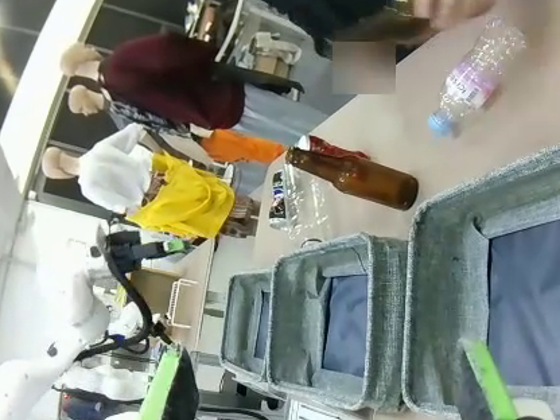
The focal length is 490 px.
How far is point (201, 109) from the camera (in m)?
2.22
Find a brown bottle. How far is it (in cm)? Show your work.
Location: (362, 179)
Edge pixels: (285, 155), (417, 195)
Apparent size = √((417 − 285)² + (195 − 155)²) = 138 px
Physical size ≈ 19.6 cm
Distance = focal length × physical size / apparent size = 490 × 19.6 / 138 = 69.6 cm
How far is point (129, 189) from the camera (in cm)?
262.4
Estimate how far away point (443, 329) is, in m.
0.52
